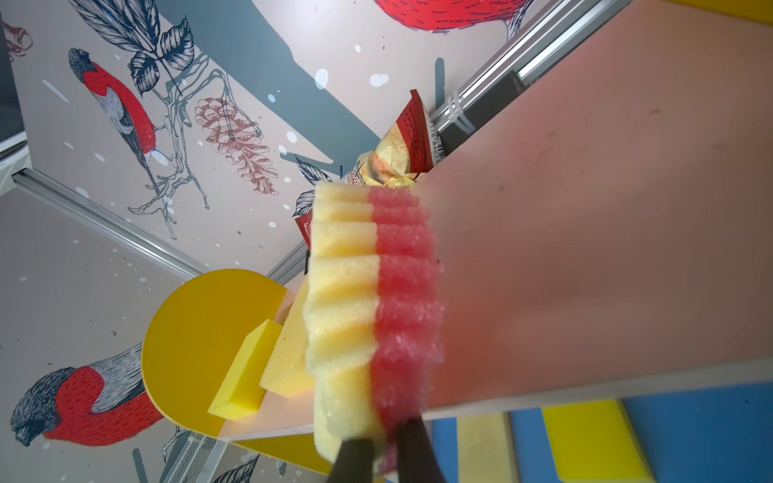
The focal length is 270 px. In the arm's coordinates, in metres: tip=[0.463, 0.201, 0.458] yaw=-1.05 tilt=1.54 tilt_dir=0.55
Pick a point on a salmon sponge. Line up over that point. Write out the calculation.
Salmon sponge: at (371, 309)
Spot straight below the gripper: (446, 433)
Error right in the picture ~ 0.022 m (measured parallel to the ground, though from here the point appears left of the landing spot)
Error up in the picture ~ 0.002 m
Picture right, in the arm's axes = (cos(yaw), sin(yaw)) = (cos(-1.05), sin(-1.05)) = (0.498, -0.867)
Picture up, in the arm's axes = (-sin(yaw), cos(yaw)) = (0.867, 0.498)
Move = error right * picture right + error up * picture up = 0.022 * (0.498, -0.867) + 0.002 * (0.867, 0.498) = (0.013, -0.018) m
Target = tip + move = (0.463, 0.201) + (0.013, -0.018) = (0.476, 0.183) m
Length of the move = sqrt(0.013**2 + (-0.018)**2) = 0.022 m
Lined up to begin with (within 0.02 m)? 0.022 >= 0.02, so no
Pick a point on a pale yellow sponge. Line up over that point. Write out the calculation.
Pale yellow sponge: at (286, 379)
Spot straight below the gripper: (446, 433)
Error right in the picture ~ -0.119 m
Error up in the picture ~ 0.072 m
Picture right, in the arm's axes = (cos(yaw), sin(yaw)) = (cos(-1.05), sin(-1.05)) = (0.498, -0.867)
Picture up, in the arm's axes = (-sin(yaw), cos(yaw)) = (0.867, 0.498)
Move = error right * picture right + error up * picture up = -0.119 * (0.498, -0.867) + 0.072 * (0.867, 0.498) = (0.003, 0.139) m
Target = tip + move = (0.463, 0.201) + (0.003, 0.139) = (0.466, 0.340) m
Length of the move = sqrt(0.003**2 + 0.139**2) = 0.139 m
Lined up to begin with (within 0.02 m)? 0.139 >= 0.02, so no
